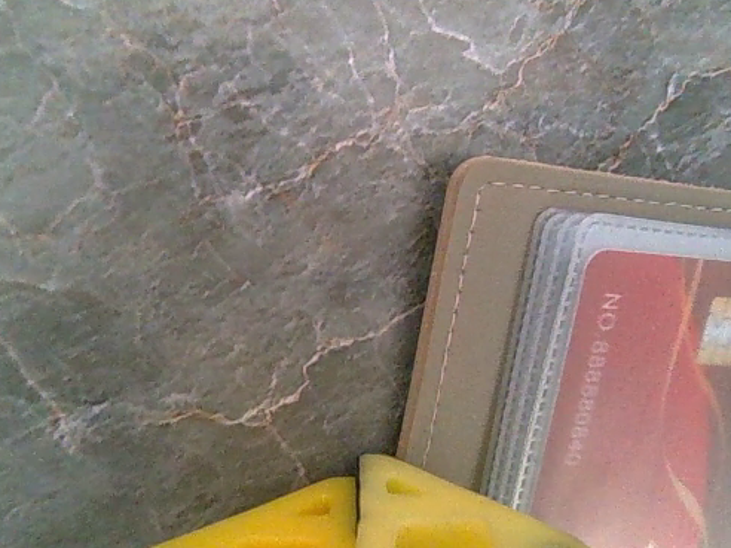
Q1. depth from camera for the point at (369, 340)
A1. 0.089 m.

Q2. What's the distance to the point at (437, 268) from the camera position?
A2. 0.083 m.

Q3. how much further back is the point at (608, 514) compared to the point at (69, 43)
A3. 0.026 m.

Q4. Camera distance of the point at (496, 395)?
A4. 0.088 m.

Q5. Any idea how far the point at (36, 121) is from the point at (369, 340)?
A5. 0.053 m.

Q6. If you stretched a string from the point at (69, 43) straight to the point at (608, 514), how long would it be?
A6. 0.103 m.

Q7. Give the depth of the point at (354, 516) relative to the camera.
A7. 0.073 m.

